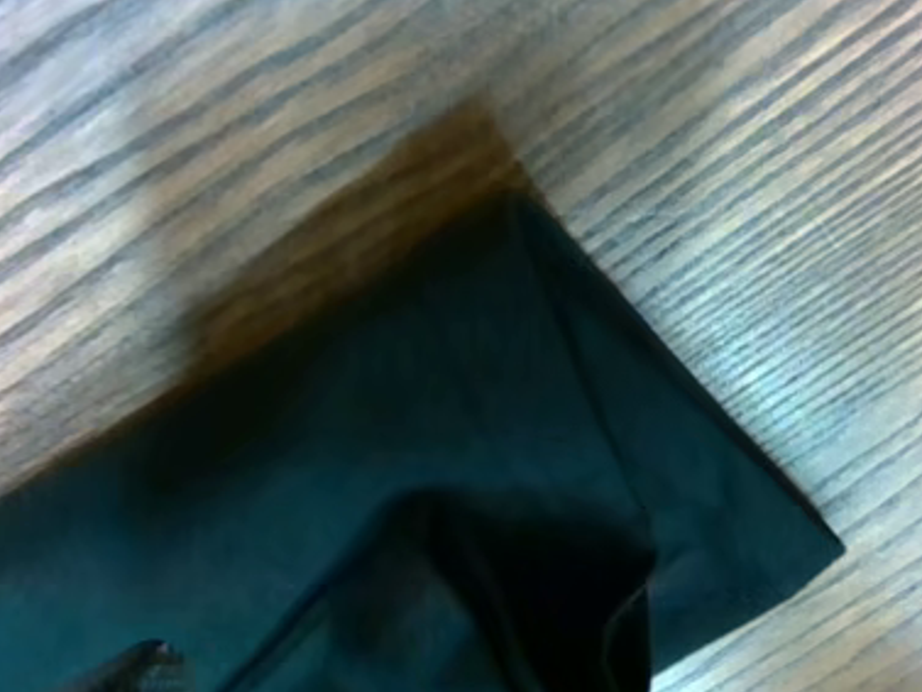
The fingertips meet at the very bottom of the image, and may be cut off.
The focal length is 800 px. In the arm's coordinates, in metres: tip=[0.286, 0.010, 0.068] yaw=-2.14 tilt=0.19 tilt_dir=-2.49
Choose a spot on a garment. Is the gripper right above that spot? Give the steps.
Garment: at (451, 517)
Going straight down, the gripper lands at: (500, 409)
Offset right in the picture ≈ -0.011 m
Offset up in the picture ≈ -0.026 m
Picture right, in the arm's axes = (cos(yaw), sin(yaw)) = (cos(-2.14), sin(-2.14)) = (-0.539, -0.842)
Picture up, in the arm's axes = (-sin(yaw), cos(yaw)) = (0.842, -0.539)
Move = offset right * picture right + offset up * picture up = -0.011 * (-0.539, -0.842) + (-0.026) * (0.842, -0.539) = (-0.016, 0.023) m
Goal = tip + move = (0.286, 0.010) + (-0.016, 0.023) = (0.270, 0.033) m
Length of the move = sqrt((-0.016)^2 + 0.023^2) = 0.028 m
Lined up (within 0.02 m)? 0.028 >= 0.02, so no
